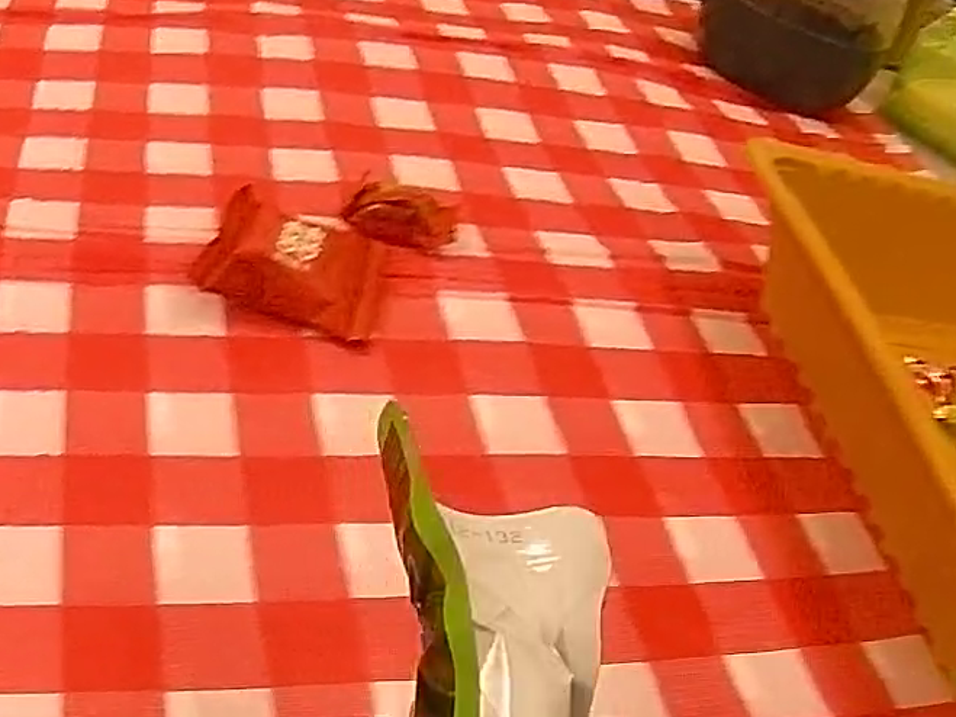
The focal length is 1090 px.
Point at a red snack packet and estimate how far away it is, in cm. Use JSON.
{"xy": [311, 273], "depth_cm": 36.9}
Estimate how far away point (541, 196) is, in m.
0.485
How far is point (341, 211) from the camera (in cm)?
43.4
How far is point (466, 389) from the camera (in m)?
0.377
